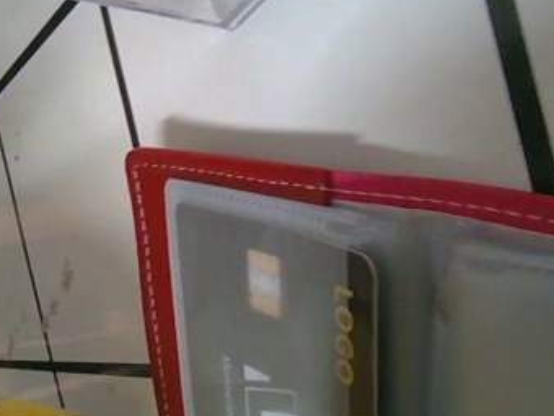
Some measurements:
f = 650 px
how far past point x=417, y=307 is point x=44, y=372, depth-wise
around 152 mm
How far from the camera would you say point x=522, y=136 is?
around 80 mm
Can you tell how far point x=152, y=411 is from the camera?
around 175 mm
I want to know how far point x=551, y=413 is from the camera.
around 76 mm
Point x=540, y=395 further away than point x=69, y=110? Reply YES or NO.
NO
Taking depth into account, what's the distance between point x=540, y=395 and point x=69, y=110?
around 149 mm
